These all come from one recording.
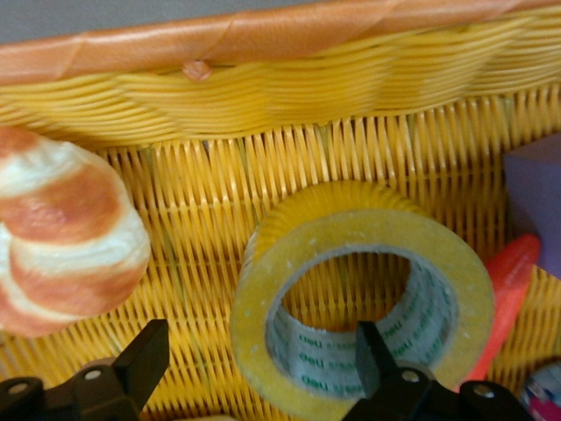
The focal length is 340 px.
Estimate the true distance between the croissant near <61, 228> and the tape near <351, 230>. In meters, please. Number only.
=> 0.110
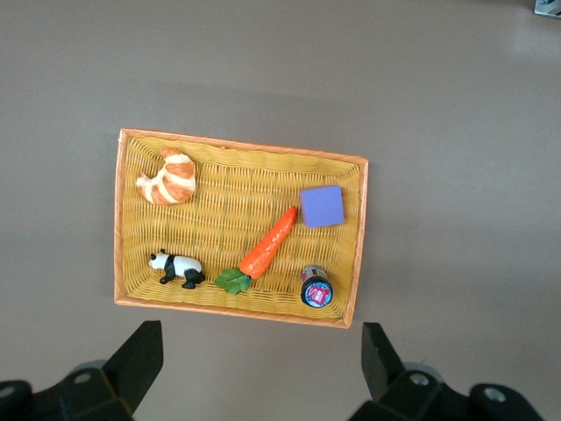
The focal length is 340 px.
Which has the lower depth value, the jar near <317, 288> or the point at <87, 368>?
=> point at <87, 368>
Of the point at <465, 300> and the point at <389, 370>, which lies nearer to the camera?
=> point at <389, 370>
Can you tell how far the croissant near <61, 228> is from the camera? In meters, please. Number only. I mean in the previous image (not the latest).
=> 0.128
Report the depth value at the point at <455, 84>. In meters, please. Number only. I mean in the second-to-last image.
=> 0.141
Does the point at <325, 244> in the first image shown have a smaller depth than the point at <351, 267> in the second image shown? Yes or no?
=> Yes
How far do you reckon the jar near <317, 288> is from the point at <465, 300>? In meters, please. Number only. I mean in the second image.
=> 0.309
